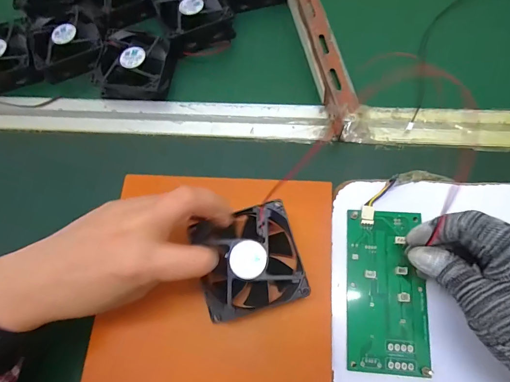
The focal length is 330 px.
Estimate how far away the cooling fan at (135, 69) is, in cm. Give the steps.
Opposite edges: (97, 64), (175, 64)
Real span ≈ 9.1 cm
Span in pixels = 175 - 97 = 78 px
Distance = focal length * real span / span in pixels = 330 * 9.1 / 78 = 38.5 cm
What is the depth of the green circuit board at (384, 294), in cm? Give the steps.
Opposite edges: (390, 211), (389, 374)
Real span ≈ 13.9 cm
Span in pixels = sqrt((390 - 389)^2 + (374 - 211)^2) = 163 px
Distance = focal length * real span / span in pixels = 330 * 13.9 / 163 = 28.1 cm
